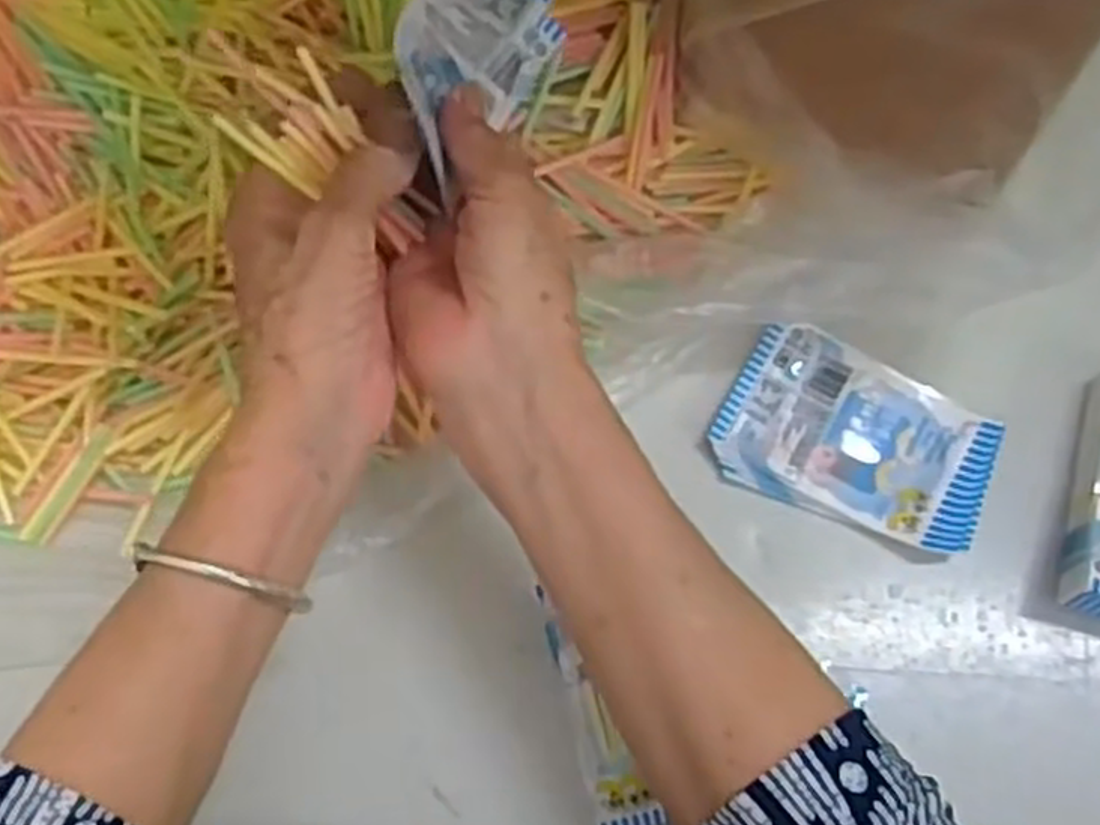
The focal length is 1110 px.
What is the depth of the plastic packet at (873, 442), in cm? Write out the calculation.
Opposite edges: (726, 393), (989, 489)
Real span ≈ 11.9 cm
Apparent span = √((989 − 726)² + (489 − 393)²) = 280 px
Depth = focal length × real span ÷ apparent span = 1110 × 11.9 ÷ 280 = 47.2 cm
